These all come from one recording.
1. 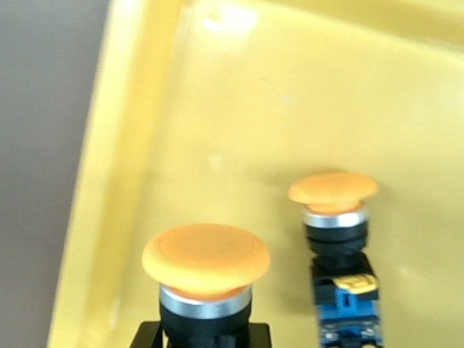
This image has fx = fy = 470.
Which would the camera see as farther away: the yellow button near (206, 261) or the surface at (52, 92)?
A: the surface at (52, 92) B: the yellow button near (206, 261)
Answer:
A: the surface at (52, 92)
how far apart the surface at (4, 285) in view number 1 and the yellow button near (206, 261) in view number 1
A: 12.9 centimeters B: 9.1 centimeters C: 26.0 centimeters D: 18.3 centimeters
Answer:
D: 18.3 centimeters
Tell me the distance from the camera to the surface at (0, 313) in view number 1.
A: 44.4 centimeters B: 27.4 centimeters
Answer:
B: 27.4 centimeters
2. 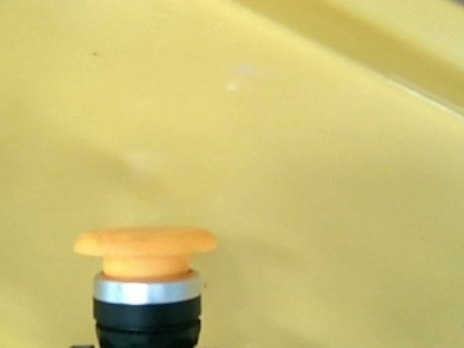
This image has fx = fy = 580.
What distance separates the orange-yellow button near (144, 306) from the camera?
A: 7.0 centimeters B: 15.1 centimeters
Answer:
B: 15.1 centimeters
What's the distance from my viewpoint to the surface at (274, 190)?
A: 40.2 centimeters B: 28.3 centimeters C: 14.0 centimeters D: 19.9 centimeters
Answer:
D: 19.9 centimeters
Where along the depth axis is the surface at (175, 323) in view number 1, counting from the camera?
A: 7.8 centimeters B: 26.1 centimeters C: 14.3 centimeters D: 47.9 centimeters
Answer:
C: 14.3 centimeters
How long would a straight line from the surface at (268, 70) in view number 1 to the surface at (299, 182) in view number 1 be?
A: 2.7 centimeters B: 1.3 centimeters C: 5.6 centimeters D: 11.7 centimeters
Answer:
C: 5.6 centimeters
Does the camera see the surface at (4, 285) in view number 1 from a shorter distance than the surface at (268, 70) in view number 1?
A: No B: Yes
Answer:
A: No
